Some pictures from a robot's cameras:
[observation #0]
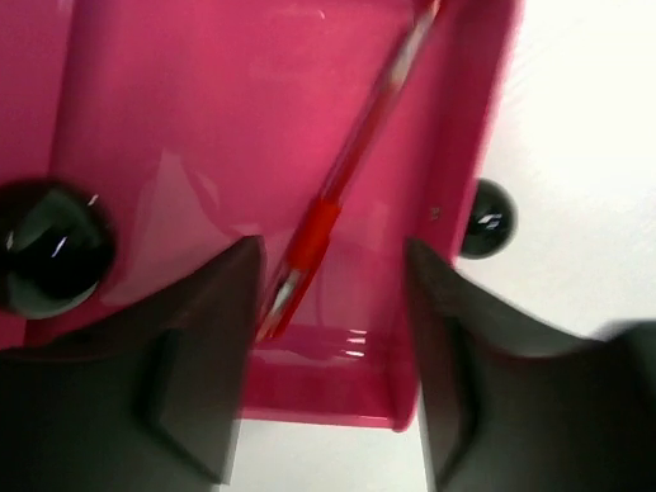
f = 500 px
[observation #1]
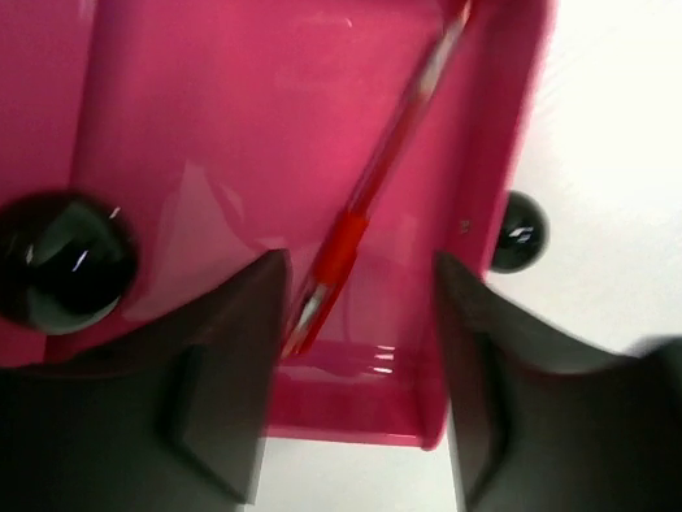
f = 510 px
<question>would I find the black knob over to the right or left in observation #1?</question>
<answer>Left.</answer>
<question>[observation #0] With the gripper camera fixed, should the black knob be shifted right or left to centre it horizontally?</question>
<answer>Right.</answer>
